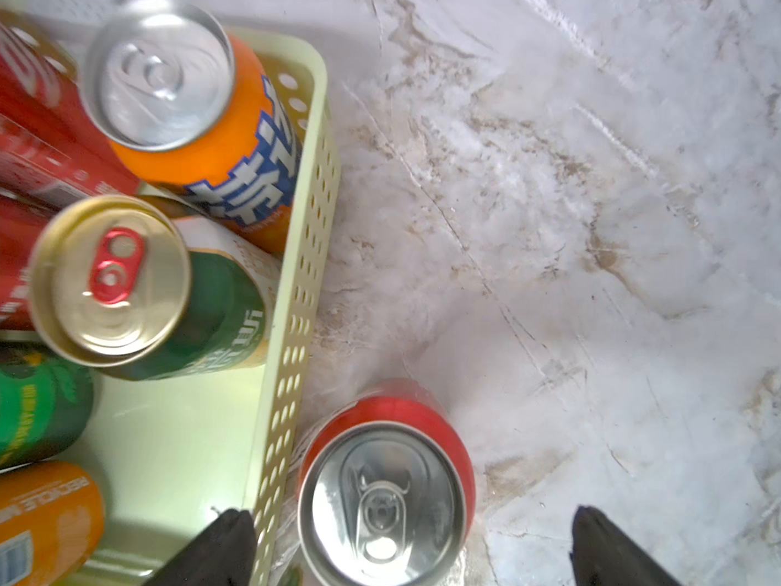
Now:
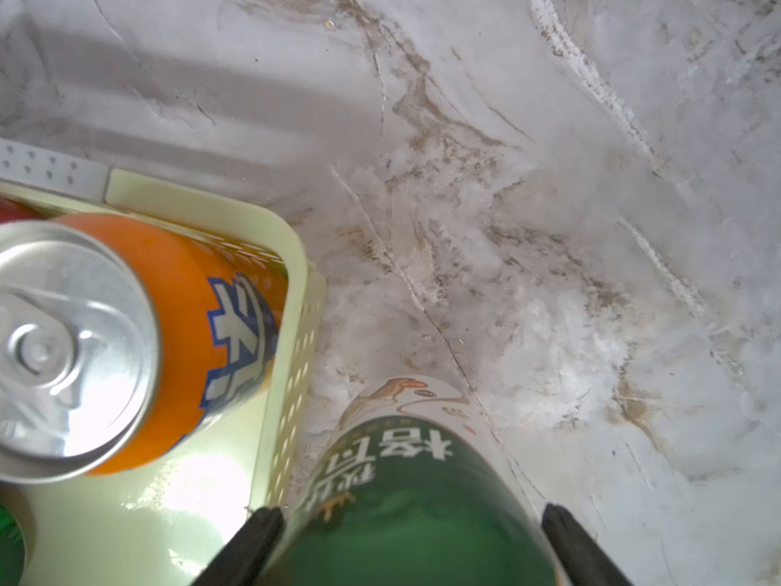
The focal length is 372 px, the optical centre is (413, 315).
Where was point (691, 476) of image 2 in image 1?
[666, 314]
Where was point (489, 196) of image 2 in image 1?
[467, 96]
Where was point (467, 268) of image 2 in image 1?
[453, 151]
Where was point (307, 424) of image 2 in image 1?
[327, 284]
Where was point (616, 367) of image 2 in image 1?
[586, 224]
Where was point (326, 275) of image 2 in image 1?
[340, 164]
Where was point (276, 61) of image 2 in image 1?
[299, 12]
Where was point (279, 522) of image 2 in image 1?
on the gripper
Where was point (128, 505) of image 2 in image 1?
hidden
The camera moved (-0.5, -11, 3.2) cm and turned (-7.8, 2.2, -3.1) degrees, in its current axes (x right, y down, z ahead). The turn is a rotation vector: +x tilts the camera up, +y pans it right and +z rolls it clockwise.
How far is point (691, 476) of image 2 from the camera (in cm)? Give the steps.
In image 1: (666, 314)
Lens distortion: small, but non-square pixels can throw off triangulation
Depth ≈ 21.2 cm
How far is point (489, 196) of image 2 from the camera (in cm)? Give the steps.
In image 1: (467, 96)
Lens distortion: small, but non-square pixels can throw off triangulation
Depth ≈ 20.1 cm
